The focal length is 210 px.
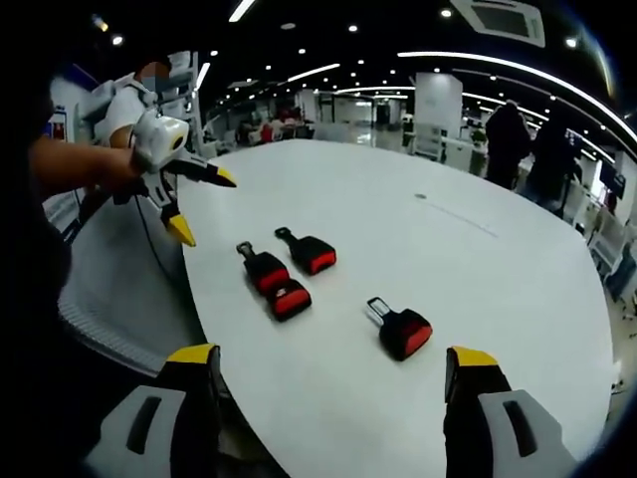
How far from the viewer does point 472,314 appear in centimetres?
24.3

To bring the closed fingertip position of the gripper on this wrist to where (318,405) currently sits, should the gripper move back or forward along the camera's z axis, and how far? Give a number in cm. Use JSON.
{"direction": "forward", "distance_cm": 4.5}

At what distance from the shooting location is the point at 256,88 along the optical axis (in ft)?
15.87

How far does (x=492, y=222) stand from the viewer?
46.0cm

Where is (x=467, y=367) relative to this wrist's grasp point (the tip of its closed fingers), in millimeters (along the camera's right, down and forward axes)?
(64, -4, -55)

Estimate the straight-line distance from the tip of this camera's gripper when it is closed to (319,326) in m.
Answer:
0.14

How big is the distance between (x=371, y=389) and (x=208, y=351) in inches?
6.78

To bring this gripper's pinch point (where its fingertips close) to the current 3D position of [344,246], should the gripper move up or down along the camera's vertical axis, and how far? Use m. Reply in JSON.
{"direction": "up", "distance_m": 0.062}

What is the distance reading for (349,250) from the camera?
0.38 metres

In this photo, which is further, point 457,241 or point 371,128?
point 371,128

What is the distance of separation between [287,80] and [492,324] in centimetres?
706.1

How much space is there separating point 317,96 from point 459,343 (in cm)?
682.8

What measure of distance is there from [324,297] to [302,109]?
6.72 meters

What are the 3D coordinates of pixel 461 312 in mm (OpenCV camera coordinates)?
(198, 95, 249)

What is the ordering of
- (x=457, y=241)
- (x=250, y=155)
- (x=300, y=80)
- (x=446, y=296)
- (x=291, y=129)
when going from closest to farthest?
(x=446, y=296), (x=457, y=241), (x=250, y=155), (x=291, y=129), (x=300, y=80)

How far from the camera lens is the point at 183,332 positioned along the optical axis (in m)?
0.24

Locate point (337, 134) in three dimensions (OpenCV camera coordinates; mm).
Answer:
(118, -977, 1661)

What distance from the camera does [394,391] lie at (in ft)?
0.58

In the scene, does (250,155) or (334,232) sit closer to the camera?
(334,232)

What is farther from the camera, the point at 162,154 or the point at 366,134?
the point at 366,134

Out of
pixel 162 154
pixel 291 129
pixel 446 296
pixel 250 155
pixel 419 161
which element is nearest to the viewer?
pixel 162 154

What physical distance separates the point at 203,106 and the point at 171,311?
692.2 cm

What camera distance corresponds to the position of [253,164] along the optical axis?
40.72 inches

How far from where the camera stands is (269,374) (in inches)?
7.83

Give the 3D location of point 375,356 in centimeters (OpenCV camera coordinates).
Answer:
(5.9, 12.6, 21.5)

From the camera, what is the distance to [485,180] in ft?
2.63

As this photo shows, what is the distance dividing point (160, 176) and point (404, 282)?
408 mm
